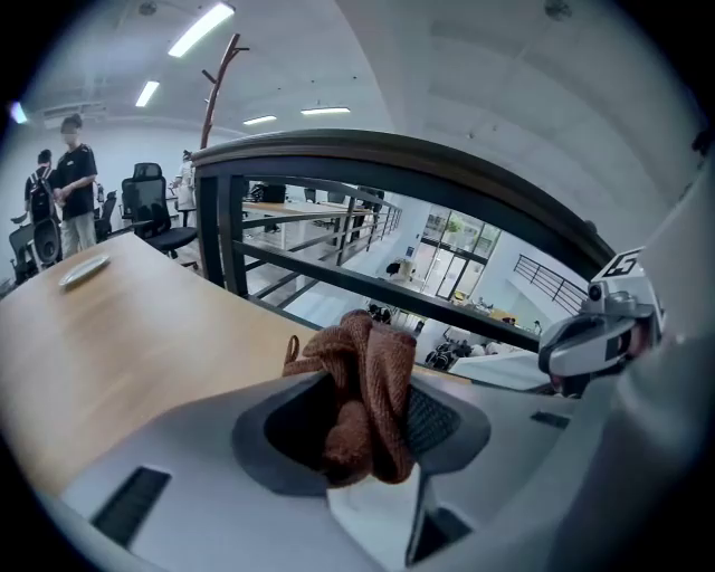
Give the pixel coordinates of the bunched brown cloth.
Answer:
[374,358]

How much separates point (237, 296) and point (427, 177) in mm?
333

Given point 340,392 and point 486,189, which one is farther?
point 486,189

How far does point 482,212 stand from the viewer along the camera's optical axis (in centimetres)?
18.1

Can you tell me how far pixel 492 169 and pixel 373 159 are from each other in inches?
6.04

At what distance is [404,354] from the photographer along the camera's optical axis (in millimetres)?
73

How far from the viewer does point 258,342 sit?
183 millimetres

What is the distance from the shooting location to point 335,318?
124.3 cm

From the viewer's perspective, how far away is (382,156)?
0.19 meters

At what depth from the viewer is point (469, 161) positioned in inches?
6.21

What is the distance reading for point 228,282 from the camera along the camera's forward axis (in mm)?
424

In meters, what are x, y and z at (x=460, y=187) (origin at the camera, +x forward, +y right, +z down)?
(0.176, 0.131, -0.124)

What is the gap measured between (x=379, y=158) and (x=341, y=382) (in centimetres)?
24.6

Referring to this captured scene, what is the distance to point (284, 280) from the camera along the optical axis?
89.4 cm

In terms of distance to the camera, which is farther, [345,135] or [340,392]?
[345,135]

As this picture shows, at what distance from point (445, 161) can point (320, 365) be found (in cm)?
25.0

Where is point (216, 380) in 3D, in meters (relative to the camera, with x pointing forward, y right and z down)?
(0.125, -0.140, 0.096)
